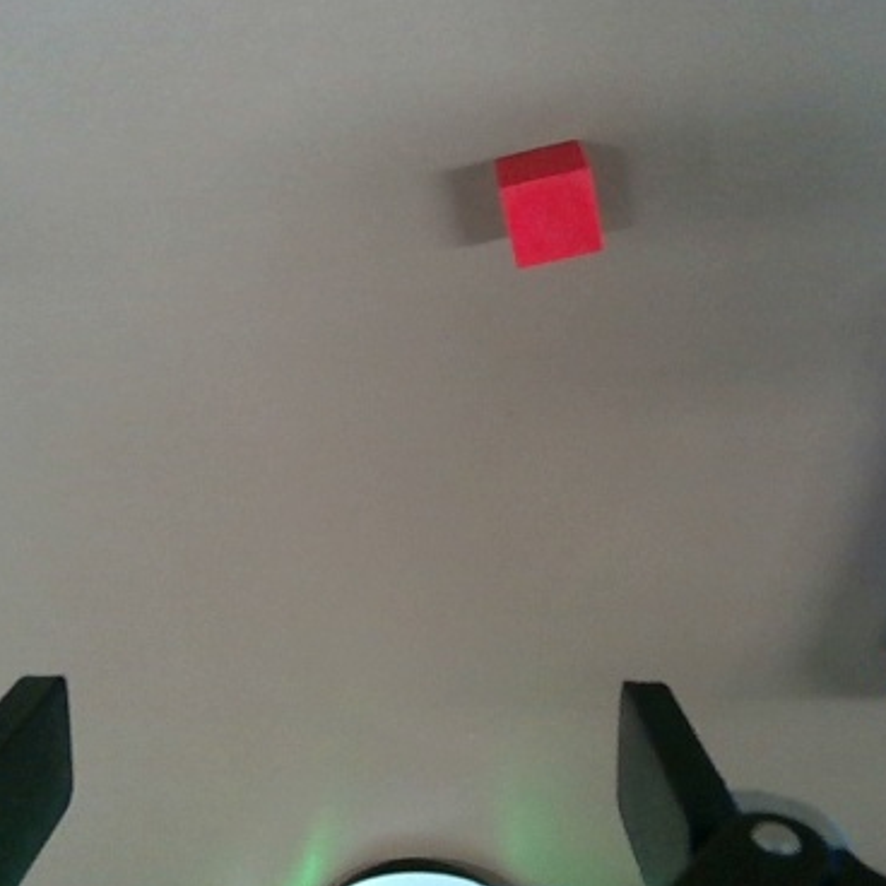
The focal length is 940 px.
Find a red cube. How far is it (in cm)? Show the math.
Location: (545, 184)
Endpoints: (538, 151), (562, 259)
Span in pixels = √((562 − 538)² + (259 − 151)²) = 111 px
Actual span ≈ 4.3 cm
Depth = focal length × actual span / span in pixels = 940 × 4.3 / 111 = 36.4 cm
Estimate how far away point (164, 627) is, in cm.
51.9
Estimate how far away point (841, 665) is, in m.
0.52
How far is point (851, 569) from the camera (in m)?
0.48
